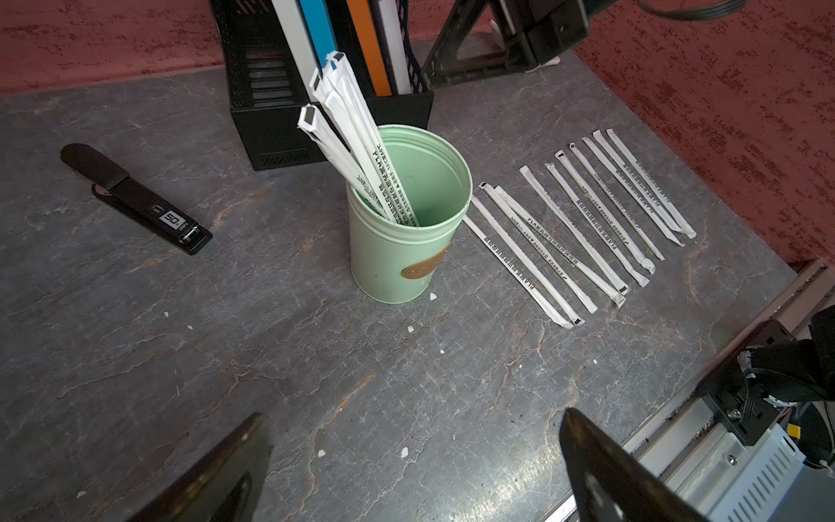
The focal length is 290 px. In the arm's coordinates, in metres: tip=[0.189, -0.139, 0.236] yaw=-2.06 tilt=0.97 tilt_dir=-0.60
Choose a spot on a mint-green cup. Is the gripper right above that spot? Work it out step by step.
Mint-green cup: at (392, 262)
Where the gripper would land: (377, 426)
Gap right in the image ≈ 0.001 m
Gap up in the image ≈ 0.121 m
Image right, in the arm's axes = (cos(yaw), sin(yaw)) = (cos(-2.06), sin(-2.06)) = (-0.470, -0.883)
Image up, in the arm's axes = (-sin(yaw), cos(yaw)) = (0.883, -0.470)
Move = gap right × image right + gap up × image up = 0.001 × (-0.470, -0.883) + 0.121 × (0.883, -0.470) = (0.106, -0.058) m
New position = tip + move = (0.189, -0.139) + (0.106, -0.058) = (0.295, -0.197) m
Length of the move = √(0.106² + (-0.058)²) = 0.121 m
Lined up (within 0.02 m)? 0.121 ≥ 0.02, so no
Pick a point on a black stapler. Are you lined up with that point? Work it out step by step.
Black stapler: at (135, 204)
Where the gripper would land: (377, 426)
Gap right in the image ≈ -0.267 m
Gap up in the image ≈ 0.192 m
Image right, in the arm's axes = (cos(yaw), sin(yaw)) = (cos(-2.06), sin(-2.06)) = (-0.470, -0.883)
Image up, in the arm's axes = (-sin(yaw), cos(yaw)) = (0.883, -0.470)
Move = gap right × image right + gap up × image up = -0.267 × (-0.470, -0.883) + 0.192 × (0.883, -0.470) = (0.295, 0.146) m
New position = tip + move = (0.189, -0.139) + (0.295, 0.146) = (0.484, 0.007) m
Length of the move = √(0.295² + 0.146²) = 0.329 m
Lined up (within 0.02 m)? 0.329 ≥ 0.02, so no
